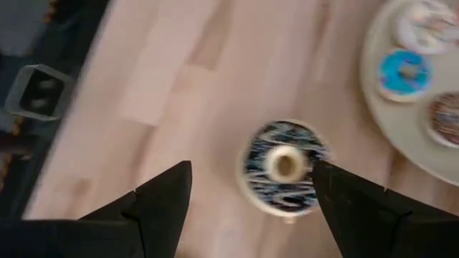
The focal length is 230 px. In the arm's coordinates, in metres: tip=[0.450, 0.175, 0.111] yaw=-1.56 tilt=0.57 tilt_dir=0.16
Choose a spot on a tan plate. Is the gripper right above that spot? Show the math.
Tan plate: at (423, 136)
Where the gripper would land: (255, 172)
Error right in the picture ≈ 0.154 m
Error up in the picture ≈ 0.033 m
Picture right, in the arm's axes = (cos(yaw), sin(yaw)) = (cos(-1.56), sin(-1.56)) = (0.011, -1.000)
Picture up, in the arm's axes = (-sin(yaw), cos(yaw)) = (1.000, 0.011)
Move = error right × picture right + error up × picture up = 0.154 × (0.011, -1.000) + 0.033 × (1.000, 0.011) = (0.035, -0.154) m
New position = tip + move = (0.450, 0.175) + (0.035, -0.154) = (0.485, 0.021) m
Length of the move = √(0.035² + (-0.154)²) = 0.158 m
Lined up (within 0.02 m)? 0.158 ≥ 0.02, so no
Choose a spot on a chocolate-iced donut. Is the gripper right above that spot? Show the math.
Chocolate-iced donut: at (282, 168)
Where the gripper would land: (255, 172)
Error right in the picture ≈ 0.023 m
Error up in the picture ≈ 0.003 m
Picture right, in the arm's axes = (cos(yaw), sin(yaw)) = (cos(-1.56), sin(-1.56)) = (0.011, -1.000)
Picture up, in the arm's axes = (-sin(yaw), cos(yaw)) = (1.000, 0.011)
Move = error right × picture right + error up × picture up = 0.023 × (0.011, -1.000) + 0.003 × (1.000, 0.011) = (0.003, -0.023) m
New position = tip + move = (0.450, 0.175) + (0.003, -0.023) = (0.453, 0.152) m
Length of the move = √(0.003² + (-0.023)²) = 0.023 m
Lined up (within 0.02 m)? 0.023 ≥ 0.02, so no
